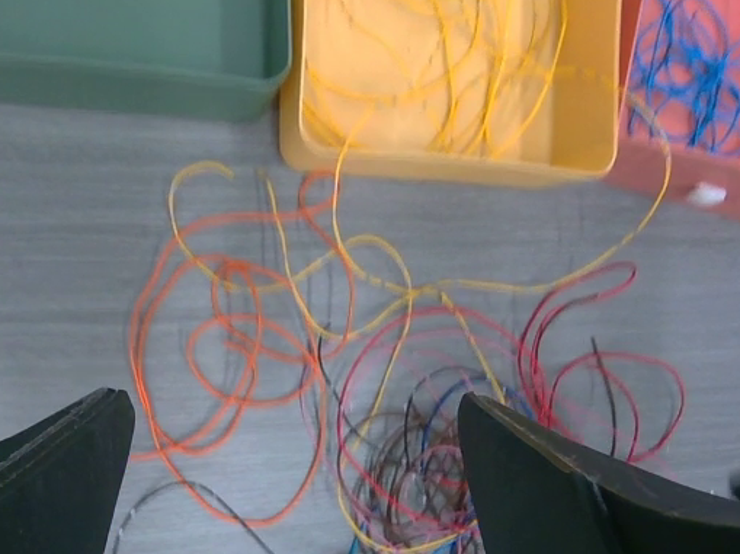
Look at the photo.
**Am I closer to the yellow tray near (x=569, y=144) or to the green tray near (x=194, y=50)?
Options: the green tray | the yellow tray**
the green tray

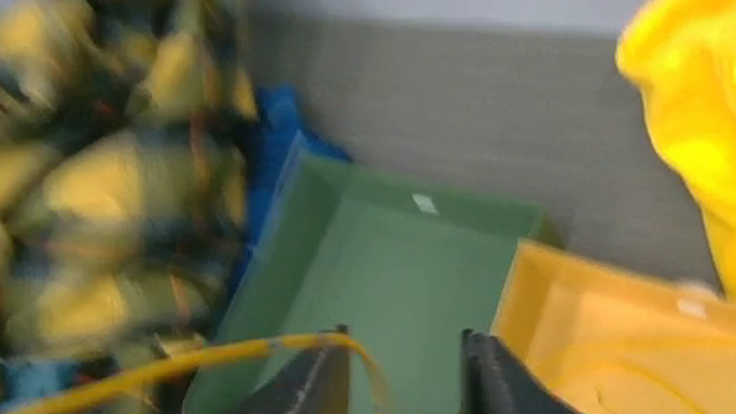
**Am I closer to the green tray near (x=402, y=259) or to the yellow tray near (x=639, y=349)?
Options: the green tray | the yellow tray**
the yellow tray

